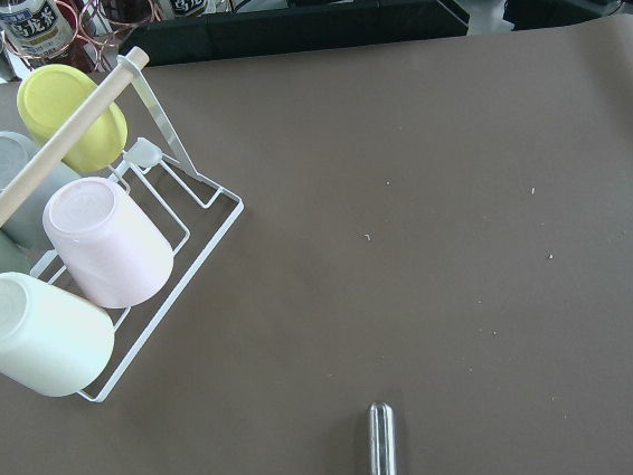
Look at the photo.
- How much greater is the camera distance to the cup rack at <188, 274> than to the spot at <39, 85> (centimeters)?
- 10.6cm behind.
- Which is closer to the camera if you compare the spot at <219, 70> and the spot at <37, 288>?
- It looks like the spot at <37, 288> is nearer.
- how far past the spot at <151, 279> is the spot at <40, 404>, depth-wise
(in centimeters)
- It's 6.5cm deeper.
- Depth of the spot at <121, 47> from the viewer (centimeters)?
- Maybe 57.9cm.
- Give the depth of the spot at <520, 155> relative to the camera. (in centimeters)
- About 54.1cm.
